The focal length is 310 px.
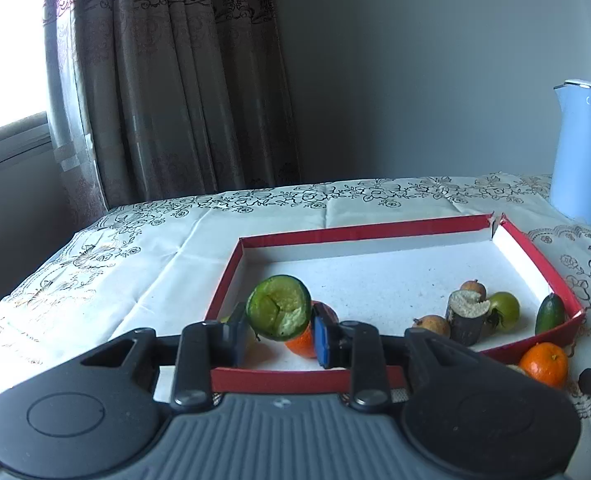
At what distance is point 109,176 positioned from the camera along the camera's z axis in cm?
62.3

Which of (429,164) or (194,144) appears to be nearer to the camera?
(194,144)

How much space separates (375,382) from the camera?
0.07 m

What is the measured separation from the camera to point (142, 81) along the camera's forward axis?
0.61 m

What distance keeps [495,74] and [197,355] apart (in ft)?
3.65

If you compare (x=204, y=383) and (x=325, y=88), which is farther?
(x=325, y=88)

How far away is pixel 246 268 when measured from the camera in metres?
0.34

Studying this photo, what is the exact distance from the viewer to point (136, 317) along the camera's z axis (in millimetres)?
283

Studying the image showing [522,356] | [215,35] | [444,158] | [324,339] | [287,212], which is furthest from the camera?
[444,158]

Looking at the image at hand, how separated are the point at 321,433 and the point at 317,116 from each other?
1242mm

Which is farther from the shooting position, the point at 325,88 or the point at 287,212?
the point at 325,88

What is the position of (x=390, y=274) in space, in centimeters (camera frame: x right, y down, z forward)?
(9.8, 3.5, 30.6)

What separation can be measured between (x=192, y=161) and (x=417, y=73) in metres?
0.80

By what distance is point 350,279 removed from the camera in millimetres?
308

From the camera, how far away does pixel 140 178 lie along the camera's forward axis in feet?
2.23

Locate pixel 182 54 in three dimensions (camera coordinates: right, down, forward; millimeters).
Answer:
(-314, -523, 711)

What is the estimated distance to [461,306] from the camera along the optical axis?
0.676 ft

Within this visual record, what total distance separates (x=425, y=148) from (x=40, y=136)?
1.22 metres

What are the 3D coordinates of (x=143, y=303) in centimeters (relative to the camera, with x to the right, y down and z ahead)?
(-16.6, 7.0, 30.4)

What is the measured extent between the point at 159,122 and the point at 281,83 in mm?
627

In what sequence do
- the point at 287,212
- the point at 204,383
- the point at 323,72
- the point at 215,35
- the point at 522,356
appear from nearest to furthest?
the point at 204,383
the point at 522,356
the point at 287,212
the point at 215,35
the point at 323,72

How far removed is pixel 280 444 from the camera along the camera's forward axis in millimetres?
48

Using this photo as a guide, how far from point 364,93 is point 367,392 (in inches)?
45.14
